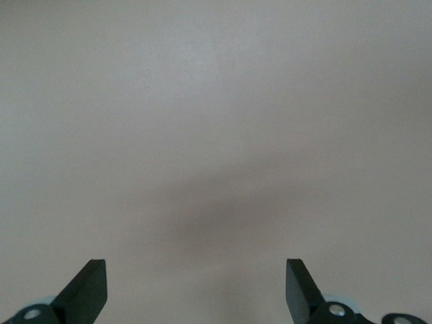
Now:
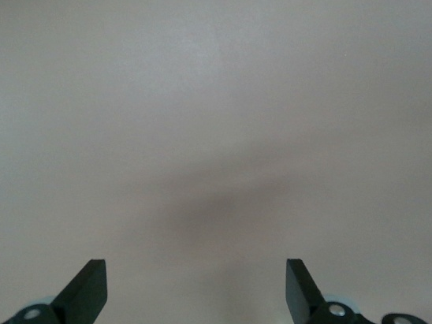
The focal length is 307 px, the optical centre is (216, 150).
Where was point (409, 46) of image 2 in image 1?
[400, 50]
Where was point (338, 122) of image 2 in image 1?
[333, 125]
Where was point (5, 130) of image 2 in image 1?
[11, 137]
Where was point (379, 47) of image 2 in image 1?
[371, 52]
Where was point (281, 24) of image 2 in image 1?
[275, 31]
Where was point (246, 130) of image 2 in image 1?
[244, 134]
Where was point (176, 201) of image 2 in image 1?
[176, 204]
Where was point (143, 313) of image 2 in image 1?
[145, 316]
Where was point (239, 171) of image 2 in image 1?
[237, 174]
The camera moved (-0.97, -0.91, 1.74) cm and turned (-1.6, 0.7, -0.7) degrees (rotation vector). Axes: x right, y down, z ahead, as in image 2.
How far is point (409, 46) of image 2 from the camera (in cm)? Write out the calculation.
Same point in image 1: (400, 50)
Lens distortion: small
Without the rotation = (400, 50) rotated by (1.6, -0.7, 0.7) degrees = (398, 43)
Parallax in x = 398 − 409 = -11 px
Pixels from centre = 398 − 216 = 182 px
Depth = (focal length × move right − pixels from centre × move ahead) ÷ parallax = (307 × (-0.97) − 182 × 1.74) ÷ (-11) = (-297.79 − 316.68) ÷ (-11) = -614.47 ÷ (-11) = 55.9 cm
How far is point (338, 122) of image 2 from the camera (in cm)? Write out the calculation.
Same point in image 1: (333, 125)
Lens distortion: small
Without the rotation = (333, 125) rotated by (1.6, -0.7, 0.7) degrees = (329, 118)
Parallax in x = 329 − 338 = -9 px, too small to triangulate
Estimated depth ≈ 59.6 cm
